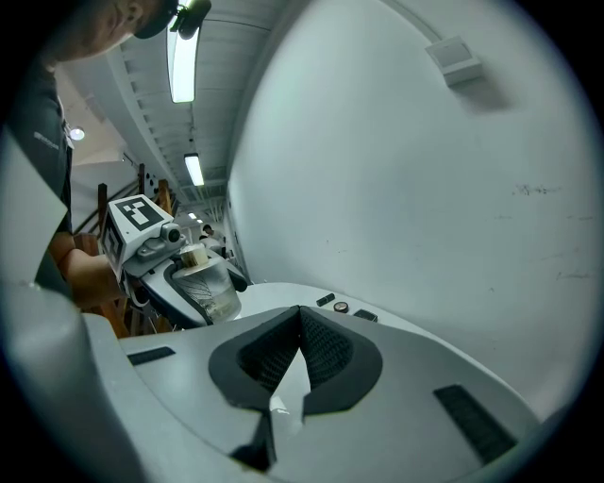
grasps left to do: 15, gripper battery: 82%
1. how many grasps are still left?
There are 15 grasps left to do.
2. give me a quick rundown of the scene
Wrist-style fisheye view over a pale work surface next to a big white wall, with dark gripper jaws at the bottom centre. On the left, a person is by a white device with a black and white marker pattern, next to a clear container. Long ceiling lights run off into the background.
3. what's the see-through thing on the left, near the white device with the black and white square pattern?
a clear container, like a jar
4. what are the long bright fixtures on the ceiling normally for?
lighting the room
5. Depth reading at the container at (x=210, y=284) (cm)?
13.4
